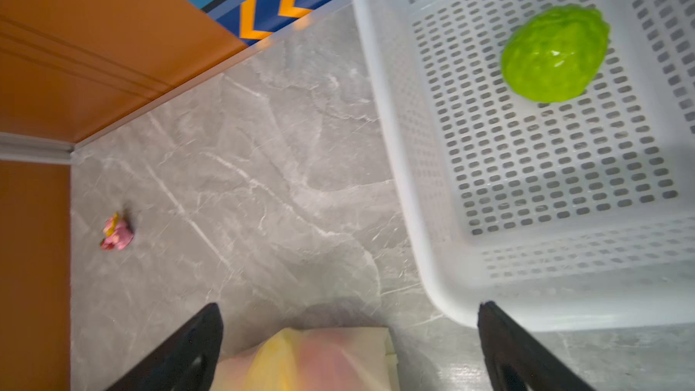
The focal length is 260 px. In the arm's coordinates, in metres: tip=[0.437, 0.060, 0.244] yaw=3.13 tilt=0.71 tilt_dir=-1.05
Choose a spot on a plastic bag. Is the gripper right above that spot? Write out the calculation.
Plastic bag: pixel (316, 366)
Spot straight below the gripper: (424, 237)
Offset right in the image ≈ -0.109 m
Offset up in the image ≈ -0.123 m
Image right, in the arm's axes = (cos(yaw), sin(yaw)) = (cos(3.13), sin(3.13)) = (-1.000, 0.012)
Image up, in the arm's axes = (-sin(yaw), cos(yaw)) = (-0.012, -1.000)
Move = offset right × image right + offset up × image up = -0.109 × (-1.000, 0.012) + (-0.123) × (-0.012, -1.000) = (0.110, 0.122) m
New position = tip + move = (0.437, 0.060) + (0.110, 0.122) = (0.547, 0.182) m
Length of the move = √(0.110² + 0.122²) = 0.164 m
Lined up (within 0.02 m)? 0.164 ≥ 0.02, so no
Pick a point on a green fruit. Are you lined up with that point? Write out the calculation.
Green fruit: pixel (553, 55)
Spot straight below the gripper: (424, 237)
Offset right in the image ≈ 0.116 m
Offset up in the image ≈ 0.149 m
Image right, in the arm's axes = (cos(yaw), sin(yaw)) = (cos(3.13), sin(3.13)) = (-1.000, 0.012)
Image up, in the arm's axes = (-sin(yaw), cos(yaw)) = (-0.012, -1.000)
Move = offset right × image right + offset up × image up = 0.116 × (-1.000, 0.012) + 0.149 × (-0.012, -1.000) = (-0.118, -0.148) m
New position = tip + move = (0.437, 0.060) + (-0.118, -0.148) = (0.319, -0.088) m
Length of the move = √((-0.118)² + (-0.148)²) = 0.189 m
Lined up (within 0.02 m)? 0.189 ≥ 0.02, so no
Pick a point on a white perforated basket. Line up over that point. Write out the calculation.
White perforated basket: pixel (563, 205)
Spot straight below the gripper: (424, 237)
Offset right in the image ≈ 0.135 m
Offset up in the image ≈ 0.036 m
Image right, in the arm's axes = (cos(yaw), sin(yaw)) = (cos(3.13), sin(3.13)) = (-1.000, 0.012)
Image up, in the arm's axes = (-sin(yaw), cos(yaw)) = (-0.012, -1.000)
Move = offset right × image right + offset up × image up = 0.135 × (-1.000, 0.012) + 0.036 × (-0.012, -1.000) = (-0.135, -0.034) m
New position = tip + move = (0.437, 0.060) + (-0.135, -0.034) = (0.302, 0.026) m
Length of the move = √((-0.135)² + (-0.034)²) = 0.139 m
Already lined up (within 0.02 m)? 0.139 ≥ 0.02, so no
